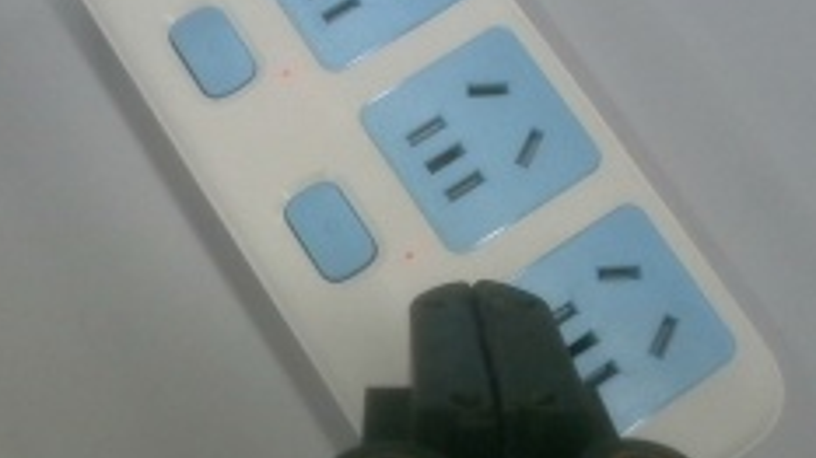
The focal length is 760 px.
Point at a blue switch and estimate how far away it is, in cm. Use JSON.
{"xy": [218, 57], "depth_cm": 14.5}
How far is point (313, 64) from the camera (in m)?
0.145
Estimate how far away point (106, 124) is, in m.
0.172
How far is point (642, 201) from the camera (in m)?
0.142
